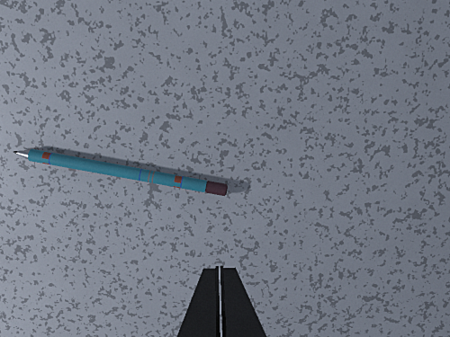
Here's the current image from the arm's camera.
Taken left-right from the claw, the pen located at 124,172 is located 6 cm to the left.
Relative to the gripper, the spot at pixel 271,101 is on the right.
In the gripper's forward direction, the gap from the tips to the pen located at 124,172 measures 10 cm.
